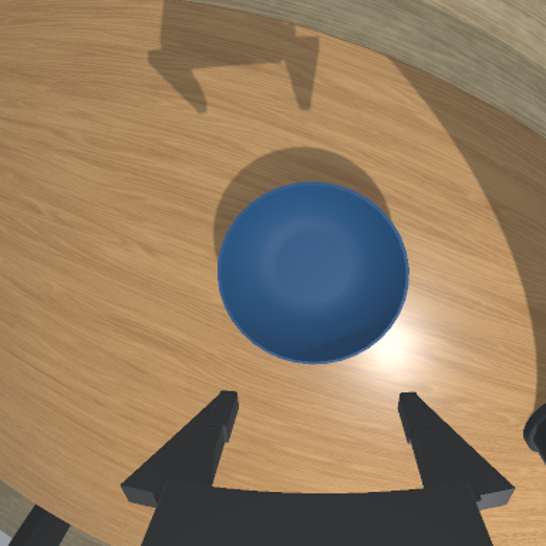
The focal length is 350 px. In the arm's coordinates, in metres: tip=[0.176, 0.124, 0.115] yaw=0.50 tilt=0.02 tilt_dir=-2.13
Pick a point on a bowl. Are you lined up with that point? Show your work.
Bowl: at (313, 273)
Spot straight below the gripper: (323, 268)
Offset right in the image: about -0.010 m
Offset up in the image: about -0.005 m
Image right, in the arm's axes = (cos(yaw), sin(yaw)) = (cos(0.50), sin(0.50)) = (0.878, 0.479)
Image up, in the arm's axes = (-sin(yaw), cos(yaw)) = (-0.479, 0.878)
Move = offset right * image right + offset up * image up = -0.010 * (0.878, 0.479) + (-0.005) * (-0.479, 0.878) = (-0.006, -0.009) m
New position = tip + move = (0.176, 0.124) + (-0.006, -0.009) = (0.170, 0.115) m
Distance to move = sqrt((-0.006)^2 + (-0.009)^2) = 0.011 m
Lined up (within 0.02 m)? 0.011 < 0.02, so yes
